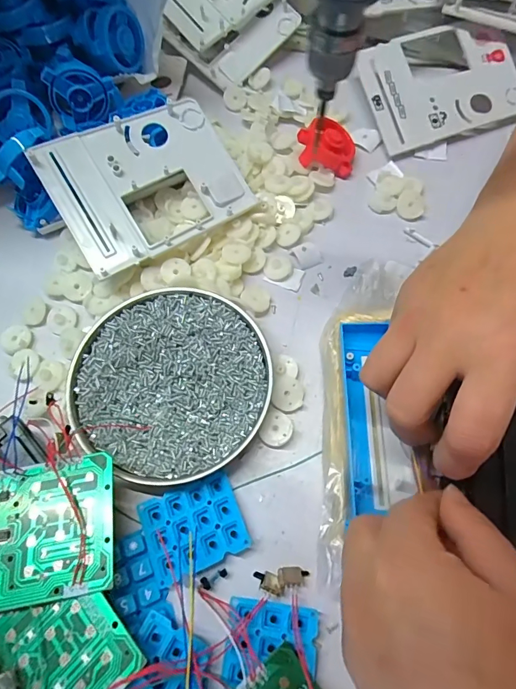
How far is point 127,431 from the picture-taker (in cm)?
28.0

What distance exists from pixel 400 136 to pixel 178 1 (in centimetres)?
26.8

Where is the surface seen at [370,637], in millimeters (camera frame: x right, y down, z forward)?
(40, 104, 149)

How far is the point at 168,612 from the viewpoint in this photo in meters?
0.246

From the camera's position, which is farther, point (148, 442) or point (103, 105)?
point (103, 105)

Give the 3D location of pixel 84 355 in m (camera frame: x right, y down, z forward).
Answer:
(-0.122, 0.008, 0.296)

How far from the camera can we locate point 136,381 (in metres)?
0.294

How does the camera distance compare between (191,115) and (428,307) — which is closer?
(428,307)

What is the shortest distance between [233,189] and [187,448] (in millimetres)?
211

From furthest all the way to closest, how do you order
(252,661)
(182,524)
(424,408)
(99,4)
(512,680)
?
(99,4)
(182,524)
(252,661)
(424,408)
(512,680)

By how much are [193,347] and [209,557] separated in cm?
13.6

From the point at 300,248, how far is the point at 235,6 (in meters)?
0.296

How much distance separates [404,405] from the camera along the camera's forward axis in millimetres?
197

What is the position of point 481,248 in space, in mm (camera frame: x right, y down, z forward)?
(107, -46, 200)

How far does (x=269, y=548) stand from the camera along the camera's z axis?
0.262m

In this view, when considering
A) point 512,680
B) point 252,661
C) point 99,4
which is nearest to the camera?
point 512,680

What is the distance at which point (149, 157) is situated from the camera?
0.339 metres

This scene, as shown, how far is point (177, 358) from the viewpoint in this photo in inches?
11.81

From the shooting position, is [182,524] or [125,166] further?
[125,166]

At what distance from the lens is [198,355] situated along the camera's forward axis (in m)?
0.299

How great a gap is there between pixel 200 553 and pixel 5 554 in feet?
0.345

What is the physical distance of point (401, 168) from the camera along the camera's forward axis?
1.248 feet

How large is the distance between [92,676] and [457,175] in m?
0.444
